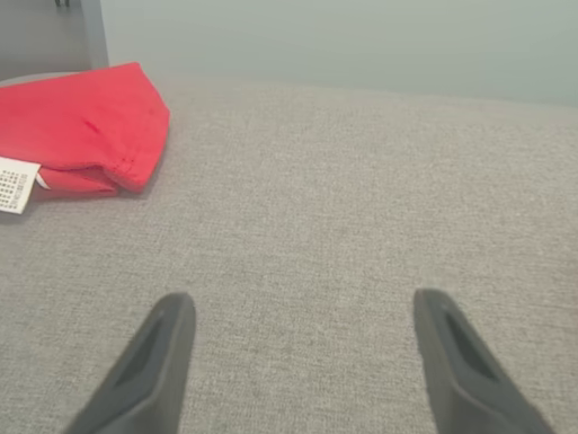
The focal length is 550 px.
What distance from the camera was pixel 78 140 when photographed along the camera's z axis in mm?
311

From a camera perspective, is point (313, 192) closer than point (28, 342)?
No

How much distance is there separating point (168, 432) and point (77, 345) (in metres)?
0.16

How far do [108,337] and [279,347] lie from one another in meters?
0.07

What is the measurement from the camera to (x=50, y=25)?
1796 mm

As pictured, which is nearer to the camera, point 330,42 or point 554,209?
point 554,209

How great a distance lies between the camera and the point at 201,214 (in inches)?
11.53

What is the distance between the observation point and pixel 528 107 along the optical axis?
0.44 m

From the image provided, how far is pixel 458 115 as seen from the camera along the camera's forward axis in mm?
420

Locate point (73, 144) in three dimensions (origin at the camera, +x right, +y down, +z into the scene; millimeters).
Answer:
(-117, -39, 309)

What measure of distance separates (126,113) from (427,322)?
0.28m

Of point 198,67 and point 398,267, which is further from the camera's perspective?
point 198,67

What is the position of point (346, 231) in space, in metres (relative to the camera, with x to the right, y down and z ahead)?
(0.029, 0.008, 0.282)

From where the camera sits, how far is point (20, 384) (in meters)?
0.21

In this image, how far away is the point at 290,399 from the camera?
20.7 cm

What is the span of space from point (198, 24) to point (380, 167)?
525mm

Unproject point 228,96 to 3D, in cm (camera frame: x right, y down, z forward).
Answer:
(-4.7, -9.2, 43.4)

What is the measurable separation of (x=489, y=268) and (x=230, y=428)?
14.0cm

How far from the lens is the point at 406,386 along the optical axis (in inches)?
8.31

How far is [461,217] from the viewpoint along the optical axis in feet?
0.96

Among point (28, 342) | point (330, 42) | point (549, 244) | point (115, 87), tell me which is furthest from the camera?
point (330, 42)

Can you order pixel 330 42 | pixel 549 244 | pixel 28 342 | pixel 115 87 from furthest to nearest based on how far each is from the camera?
pixel 330 42, pixel 115 87, pixel 549 244, pixel 28 342

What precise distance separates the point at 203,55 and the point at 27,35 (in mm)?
1174
